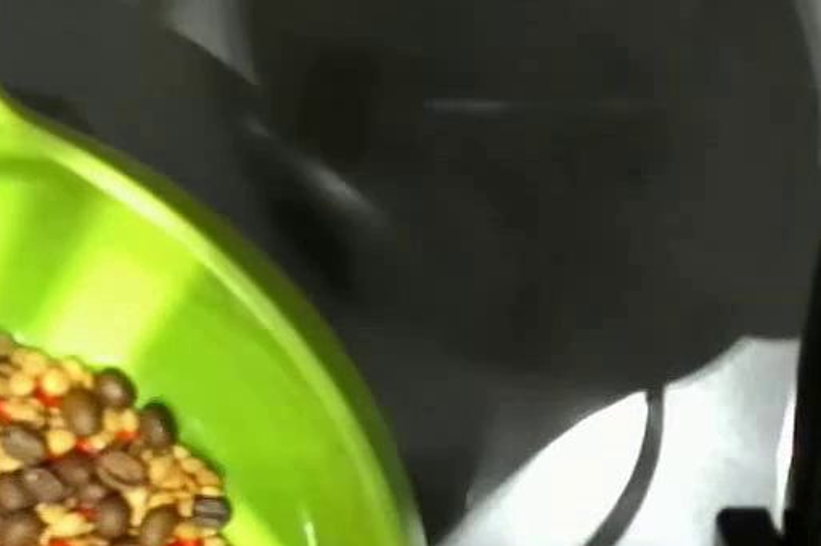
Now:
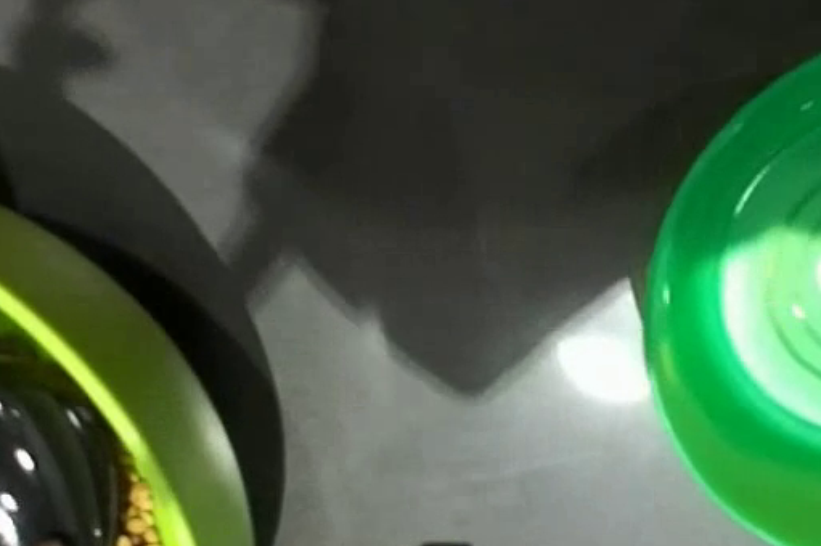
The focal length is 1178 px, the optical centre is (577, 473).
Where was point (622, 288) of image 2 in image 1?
hidden
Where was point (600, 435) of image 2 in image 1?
out of view
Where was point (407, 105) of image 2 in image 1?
[696, 296]
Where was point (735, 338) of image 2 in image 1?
out of view
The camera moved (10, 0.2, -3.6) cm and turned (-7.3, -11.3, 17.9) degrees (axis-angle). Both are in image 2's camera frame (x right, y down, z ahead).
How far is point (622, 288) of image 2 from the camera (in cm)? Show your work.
Same point in image 1: hidden, so can't triangulate
Depth by eye ≈ 30.2 cm
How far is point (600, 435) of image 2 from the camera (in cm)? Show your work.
Same point in image 1: out of view, so can't triangulate
Depth by eye ≈ 31.7 cm
